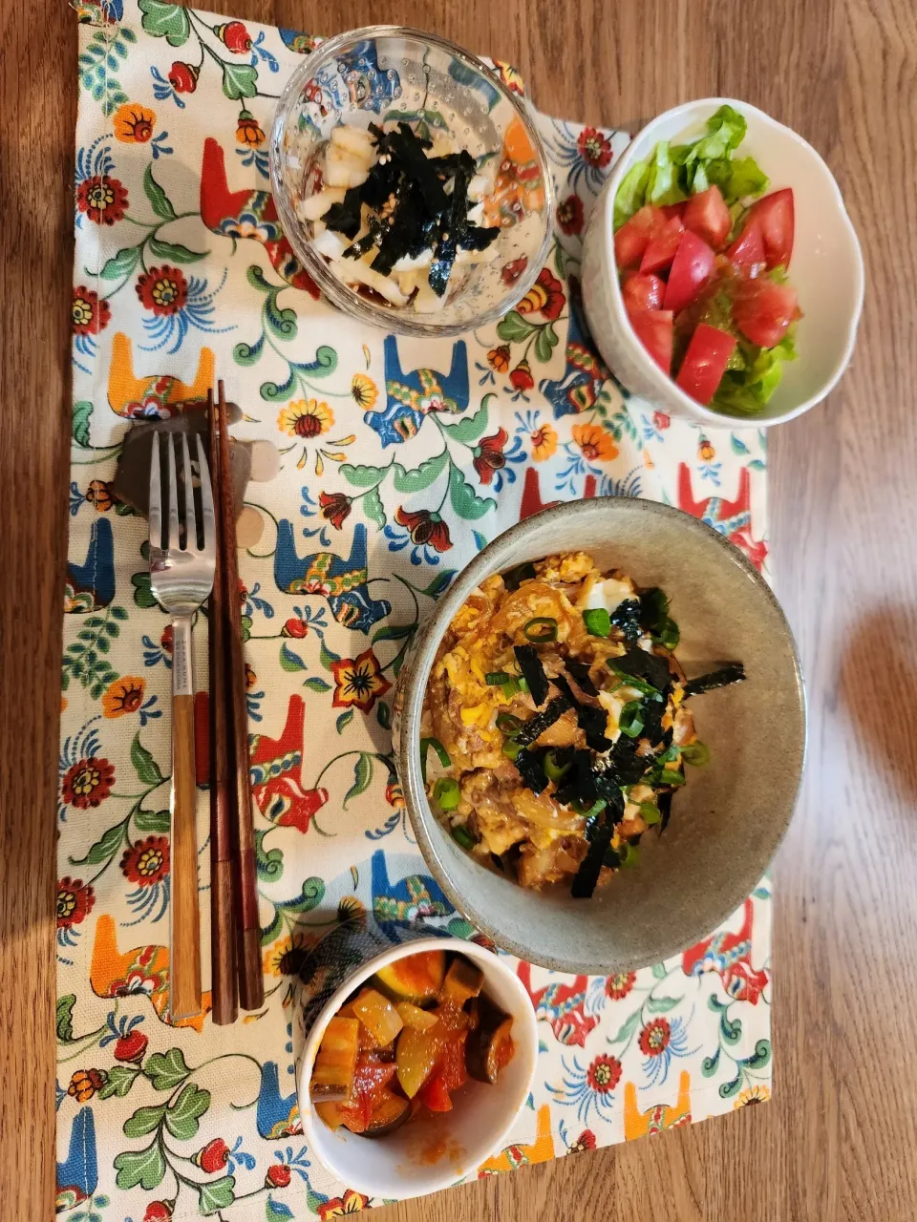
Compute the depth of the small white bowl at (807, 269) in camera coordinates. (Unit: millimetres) about 416 millimetres
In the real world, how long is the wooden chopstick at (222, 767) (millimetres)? about 200 millimetres
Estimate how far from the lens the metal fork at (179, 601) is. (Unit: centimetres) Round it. about 35 centimetres
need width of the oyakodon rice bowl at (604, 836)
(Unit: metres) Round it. about 0.16 metres
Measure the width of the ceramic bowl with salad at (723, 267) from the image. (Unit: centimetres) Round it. about 12 centimetres
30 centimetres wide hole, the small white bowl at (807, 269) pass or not yes
